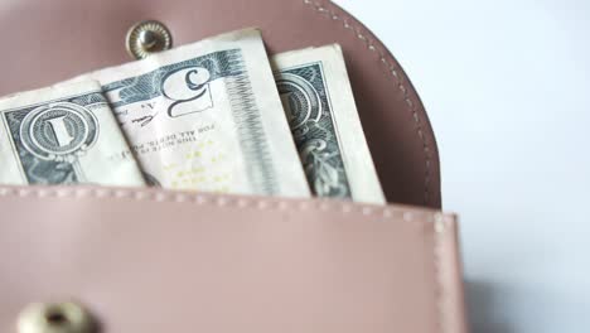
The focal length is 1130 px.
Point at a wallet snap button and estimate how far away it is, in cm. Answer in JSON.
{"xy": [148, 38], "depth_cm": 28.5}
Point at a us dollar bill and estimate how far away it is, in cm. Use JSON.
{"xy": [207, 117], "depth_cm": 27.1}
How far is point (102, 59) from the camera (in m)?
0.283
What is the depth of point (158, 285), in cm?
23.5
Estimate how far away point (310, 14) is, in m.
0.285
